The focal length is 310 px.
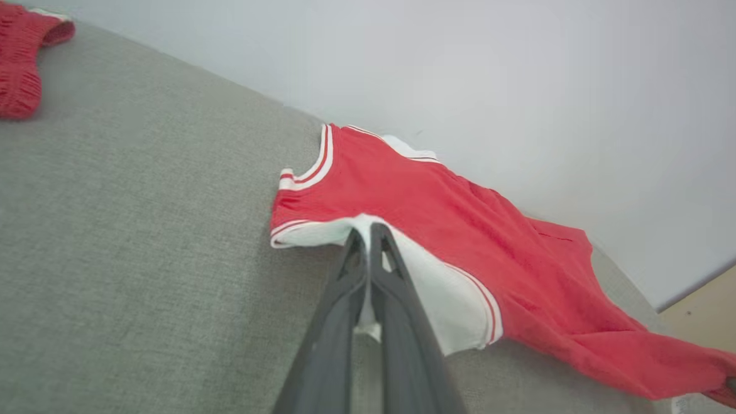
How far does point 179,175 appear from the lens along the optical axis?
0.211 meters

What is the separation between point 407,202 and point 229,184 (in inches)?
7.11

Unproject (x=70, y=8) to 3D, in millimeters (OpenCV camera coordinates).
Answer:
(-460, -310, 450)

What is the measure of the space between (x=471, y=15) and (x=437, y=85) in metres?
0.119

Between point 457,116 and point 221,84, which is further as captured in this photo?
point 457,116

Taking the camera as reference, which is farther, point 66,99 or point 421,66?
point 421,66

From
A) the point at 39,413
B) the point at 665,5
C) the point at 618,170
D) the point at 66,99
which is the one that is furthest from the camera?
the point at 618,170

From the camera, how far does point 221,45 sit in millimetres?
507

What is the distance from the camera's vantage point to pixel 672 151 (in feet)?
2.272

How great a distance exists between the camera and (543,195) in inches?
28.99

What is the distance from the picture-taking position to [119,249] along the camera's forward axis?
156 millimetres

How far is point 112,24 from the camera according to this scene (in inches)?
18.56

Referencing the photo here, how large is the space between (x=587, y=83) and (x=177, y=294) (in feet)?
2.425

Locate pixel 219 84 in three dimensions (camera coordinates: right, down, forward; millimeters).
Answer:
(-172, -142, 356)

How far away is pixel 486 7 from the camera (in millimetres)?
508

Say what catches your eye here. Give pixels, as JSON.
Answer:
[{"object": "white cloth", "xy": [439, 287]}]

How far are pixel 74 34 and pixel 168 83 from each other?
0.115 meters

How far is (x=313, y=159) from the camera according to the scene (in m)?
0.311
